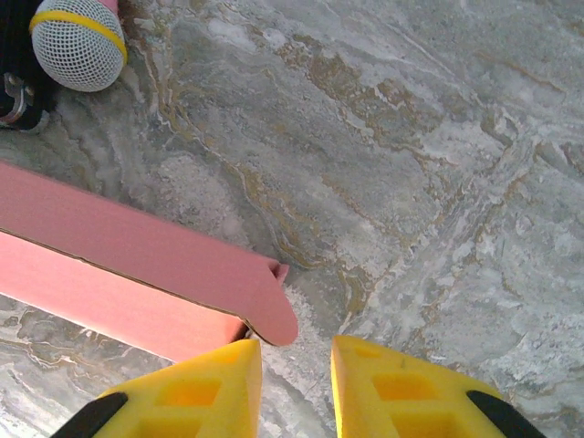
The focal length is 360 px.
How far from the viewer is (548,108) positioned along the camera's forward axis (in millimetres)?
242

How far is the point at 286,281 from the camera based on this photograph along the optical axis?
9.30 inches

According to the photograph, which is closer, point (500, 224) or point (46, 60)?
point (46, 60)

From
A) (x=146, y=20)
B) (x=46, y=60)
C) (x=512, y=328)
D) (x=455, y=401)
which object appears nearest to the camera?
(x=455, y=401)

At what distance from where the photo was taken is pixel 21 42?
0.210 m

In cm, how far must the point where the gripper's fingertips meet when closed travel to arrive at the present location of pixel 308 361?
15.0

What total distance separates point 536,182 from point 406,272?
0.351 ft

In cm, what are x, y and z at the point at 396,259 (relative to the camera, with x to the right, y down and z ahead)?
(6.8, 2.7, 23.6)

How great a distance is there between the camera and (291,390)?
0.230 metres

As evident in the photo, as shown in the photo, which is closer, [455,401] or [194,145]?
[455,401]

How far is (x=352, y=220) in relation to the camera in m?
0.239

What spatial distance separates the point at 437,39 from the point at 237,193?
176mm

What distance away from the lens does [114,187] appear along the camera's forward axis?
244 millimetres

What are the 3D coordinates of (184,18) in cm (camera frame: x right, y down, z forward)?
(-7.8, -14.4, 25.3)

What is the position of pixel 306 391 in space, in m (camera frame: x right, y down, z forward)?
(0.008, 0.111, 0.230)

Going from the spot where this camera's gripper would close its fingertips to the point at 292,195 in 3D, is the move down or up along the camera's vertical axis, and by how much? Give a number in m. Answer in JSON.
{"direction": "up", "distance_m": 0.051}

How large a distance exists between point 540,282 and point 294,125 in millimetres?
194

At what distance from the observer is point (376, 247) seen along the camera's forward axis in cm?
23.7

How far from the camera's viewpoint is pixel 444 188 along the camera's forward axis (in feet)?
0.784

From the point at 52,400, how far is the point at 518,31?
1.327ft

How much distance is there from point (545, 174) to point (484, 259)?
0.234 ft

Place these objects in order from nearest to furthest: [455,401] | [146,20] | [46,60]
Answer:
[455,401] → [46,60] → [146,20]

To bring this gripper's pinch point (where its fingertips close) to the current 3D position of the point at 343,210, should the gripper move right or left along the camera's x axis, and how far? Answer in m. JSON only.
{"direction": "right", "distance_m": 0.033}

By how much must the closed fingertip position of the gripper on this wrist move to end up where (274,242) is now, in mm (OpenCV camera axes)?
(-14, -20, 145)

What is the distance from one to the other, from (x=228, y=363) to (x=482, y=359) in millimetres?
213

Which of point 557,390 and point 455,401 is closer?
point 455,401

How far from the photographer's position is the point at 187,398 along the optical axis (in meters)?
0.072
